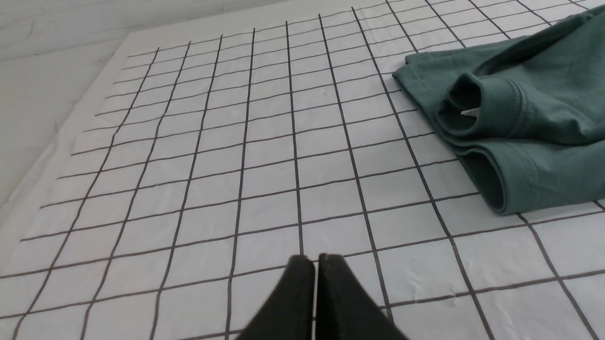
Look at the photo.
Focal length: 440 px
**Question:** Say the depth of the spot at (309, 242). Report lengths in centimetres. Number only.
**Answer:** 29.3

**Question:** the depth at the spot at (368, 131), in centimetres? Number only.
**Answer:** 38.1

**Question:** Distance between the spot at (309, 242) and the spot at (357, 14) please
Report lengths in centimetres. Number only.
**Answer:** 39.5

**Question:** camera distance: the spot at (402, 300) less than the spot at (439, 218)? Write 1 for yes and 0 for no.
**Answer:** 1

